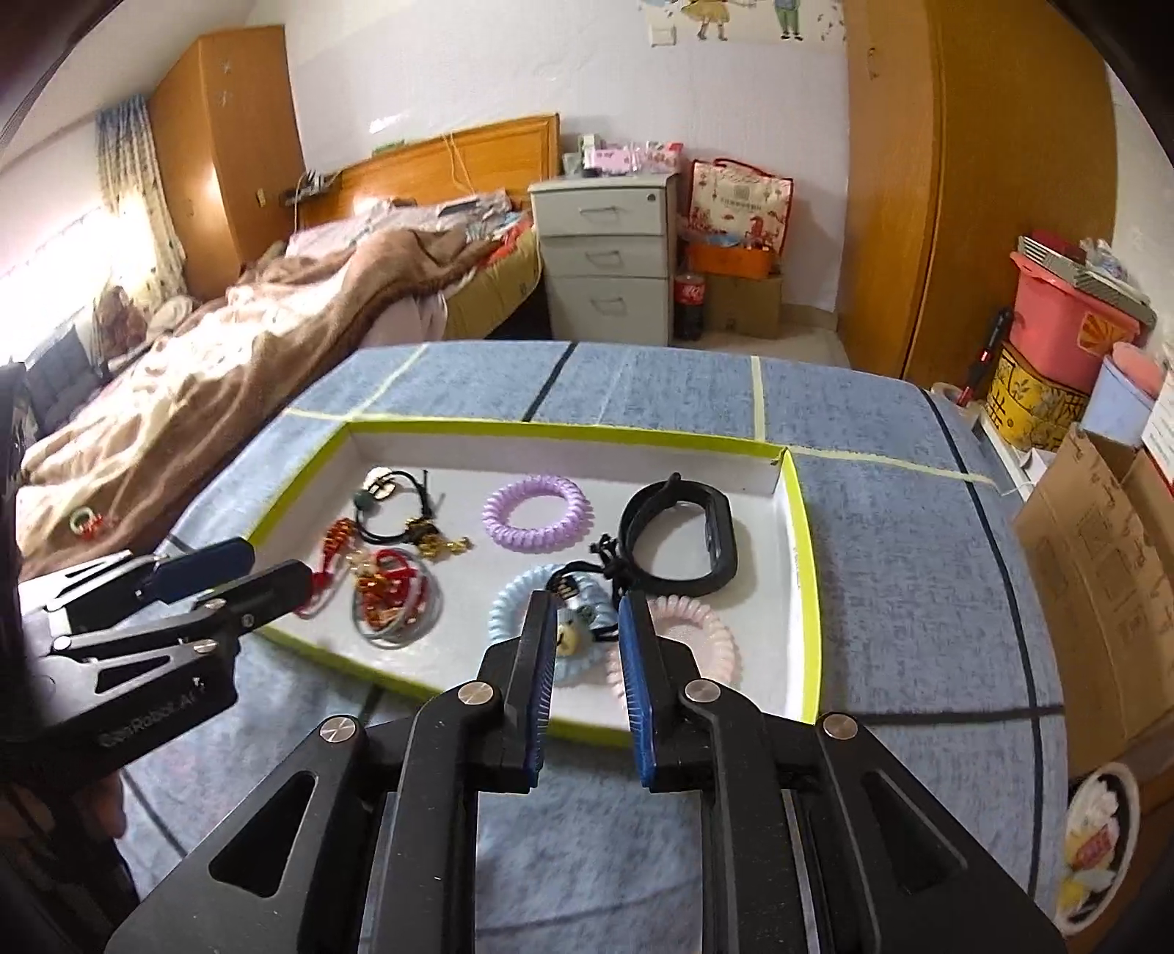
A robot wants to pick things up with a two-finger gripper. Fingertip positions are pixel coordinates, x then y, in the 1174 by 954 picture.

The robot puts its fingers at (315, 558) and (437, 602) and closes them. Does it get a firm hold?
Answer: Yes

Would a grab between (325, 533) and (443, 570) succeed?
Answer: No

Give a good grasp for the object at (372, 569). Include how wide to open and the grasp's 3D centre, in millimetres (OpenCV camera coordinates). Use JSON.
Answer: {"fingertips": [[338, 616], [453, 513]], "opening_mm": 83, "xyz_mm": [-96, 36, 216]}

